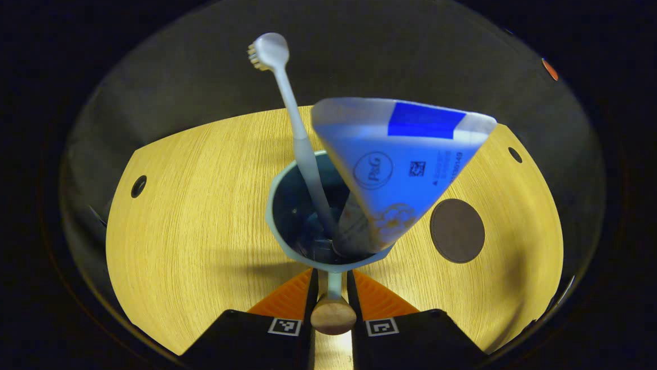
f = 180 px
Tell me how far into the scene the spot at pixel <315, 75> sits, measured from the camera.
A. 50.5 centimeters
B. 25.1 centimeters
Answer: B
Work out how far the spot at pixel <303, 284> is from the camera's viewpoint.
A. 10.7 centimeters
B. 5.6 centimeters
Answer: A
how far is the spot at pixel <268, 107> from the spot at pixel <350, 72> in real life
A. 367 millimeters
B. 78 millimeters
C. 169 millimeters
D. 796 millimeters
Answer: C
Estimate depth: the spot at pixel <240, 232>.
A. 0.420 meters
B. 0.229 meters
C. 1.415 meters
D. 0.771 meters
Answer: B
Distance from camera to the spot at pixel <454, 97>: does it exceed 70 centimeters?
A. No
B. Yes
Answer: A
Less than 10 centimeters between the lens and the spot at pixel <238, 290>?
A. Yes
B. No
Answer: B
